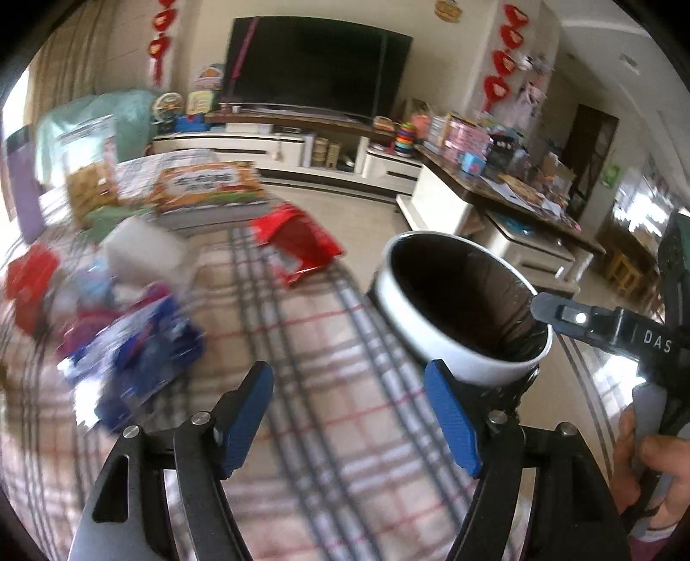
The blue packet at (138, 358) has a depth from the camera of 10.1cm.
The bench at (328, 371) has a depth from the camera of 16.3cm.
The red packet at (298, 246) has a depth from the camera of 20.3cm.
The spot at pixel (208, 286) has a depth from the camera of 18.4cm.
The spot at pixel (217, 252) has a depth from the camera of 21.5cm.
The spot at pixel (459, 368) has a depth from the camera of 17.7cm.
